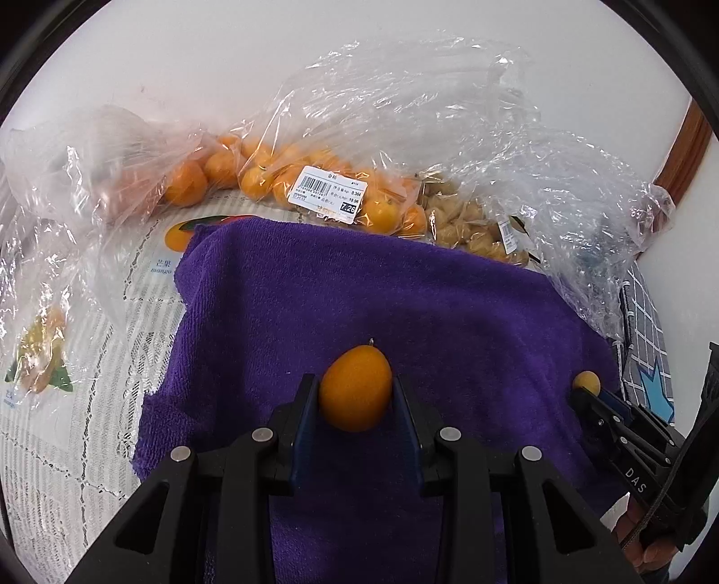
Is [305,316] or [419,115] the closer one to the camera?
[305,316]

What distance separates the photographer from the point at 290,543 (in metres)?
0.09

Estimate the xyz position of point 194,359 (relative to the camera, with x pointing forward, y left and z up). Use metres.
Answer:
(0.100, 0.067, -0.020)

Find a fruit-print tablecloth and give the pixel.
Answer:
(68,427)

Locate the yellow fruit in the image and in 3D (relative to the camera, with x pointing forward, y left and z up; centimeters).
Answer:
[587, 383], at (16.2, -19.0, -5.8)

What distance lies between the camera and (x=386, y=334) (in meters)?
0.17

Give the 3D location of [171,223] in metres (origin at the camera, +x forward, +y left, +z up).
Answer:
(0.180, 0.149, 0.072)

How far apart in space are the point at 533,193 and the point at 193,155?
0.31 metres

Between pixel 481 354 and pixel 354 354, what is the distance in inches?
4.18

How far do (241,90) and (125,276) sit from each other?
21.8cm

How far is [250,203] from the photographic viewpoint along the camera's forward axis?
8.54 inches

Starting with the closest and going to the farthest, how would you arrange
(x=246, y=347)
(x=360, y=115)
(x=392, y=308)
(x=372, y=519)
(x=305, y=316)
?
(x=372, y=519) → (x=246, y=347) → (x=305, y=316) → (x=392, y=308) → (x=360, y=115)

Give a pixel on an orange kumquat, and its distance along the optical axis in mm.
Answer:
(355, 389), 110 mm

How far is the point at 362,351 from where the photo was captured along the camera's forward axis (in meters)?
0.12

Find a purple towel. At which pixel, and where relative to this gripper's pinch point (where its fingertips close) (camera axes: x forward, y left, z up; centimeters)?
(360, 297), offset (4.5, -0.3, 4.4)

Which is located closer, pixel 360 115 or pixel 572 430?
pixel 572 430

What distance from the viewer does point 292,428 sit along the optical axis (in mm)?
81

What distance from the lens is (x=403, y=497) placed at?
11.4cm

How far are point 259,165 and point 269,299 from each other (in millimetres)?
134

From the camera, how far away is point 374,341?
0.535 feet

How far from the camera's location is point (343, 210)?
20.7 centimetres
